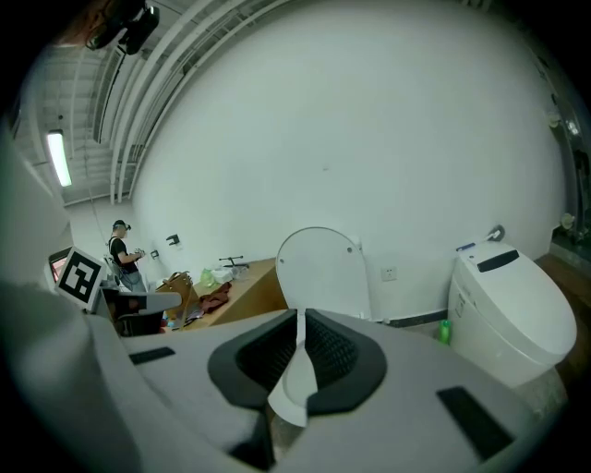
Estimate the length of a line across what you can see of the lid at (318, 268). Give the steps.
Real size ≈ 36.0 cm
Opposite edges: (276, 263), (365, 275)
Size in pixels = √((365 - 276)² + (275 - 263)²) = 90 px
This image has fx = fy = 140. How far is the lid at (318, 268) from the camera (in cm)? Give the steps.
Depth = focal length × real size / size in pixels = 140 × 36.0 / 90 = 56.0 cm
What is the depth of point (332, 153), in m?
0.598
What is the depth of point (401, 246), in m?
0.606
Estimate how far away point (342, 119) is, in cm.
53.1
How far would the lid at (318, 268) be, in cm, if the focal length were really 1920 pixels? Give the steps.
Depth = focal length × real size / size in pixels = 1920 × 36.0 / 90 = 768.0 cm
